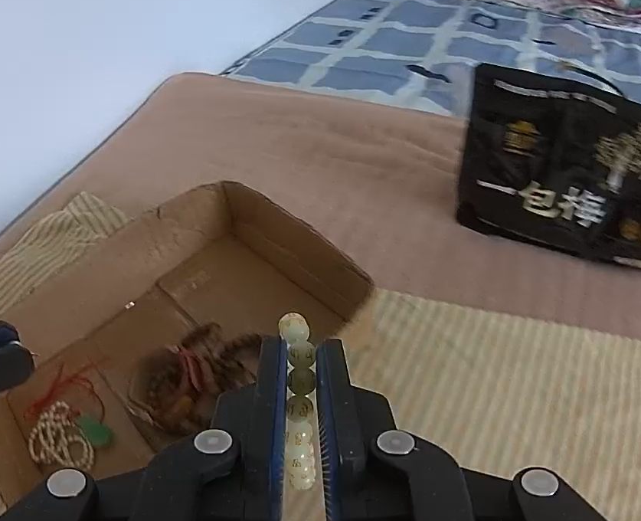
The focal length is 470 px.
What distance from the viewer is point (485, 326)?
33.3 cm

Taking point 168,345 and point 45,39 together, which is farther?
point 45,39

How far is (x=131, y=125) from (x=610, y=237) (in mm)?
556

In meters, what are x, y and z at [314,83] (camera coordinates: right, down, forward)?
(-0.007, -0.251, 0.639)

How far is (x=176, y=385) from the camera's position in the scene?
285 mm

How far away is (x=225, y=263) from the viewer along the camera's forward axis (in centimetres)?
38.1

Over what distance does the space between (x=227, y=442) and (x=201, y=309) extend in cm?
28.1

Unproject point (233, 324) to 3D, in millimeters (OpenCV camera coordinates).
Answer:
(-64, 48, 343)

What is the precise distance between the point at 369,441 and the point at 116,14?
0.59 m

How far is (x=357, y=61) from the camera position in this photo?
0.69 m

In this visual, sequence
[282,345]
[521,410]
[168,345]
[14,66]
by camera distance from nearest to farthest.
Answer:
[282,345] < [521,410] < [168,345] < [14,66]

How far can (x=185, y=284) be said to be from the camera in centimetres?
36.6

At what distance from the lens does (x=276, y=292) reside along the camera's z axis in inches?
14.21

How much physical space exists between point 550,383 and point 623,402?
0.06m

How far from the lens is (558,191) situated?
34.9 cm

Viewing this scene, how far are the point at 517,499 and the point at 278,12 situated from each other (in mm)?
902

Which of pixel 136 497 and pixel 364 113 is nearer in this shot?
pixel 136 497

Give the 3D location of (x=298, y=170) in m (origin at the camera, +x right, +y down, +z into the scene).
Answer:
(-0.023, -0.093, 0.480)

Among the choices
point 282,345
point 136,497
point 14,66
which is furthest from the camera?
point 14,66

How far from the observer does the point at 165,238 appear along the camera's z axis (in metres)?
0.36

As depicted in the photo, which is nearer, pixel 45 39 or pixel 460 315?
pixel 460 315

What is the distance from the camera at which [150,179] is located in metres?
0.48

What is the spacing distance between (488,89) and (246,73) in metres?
0.46
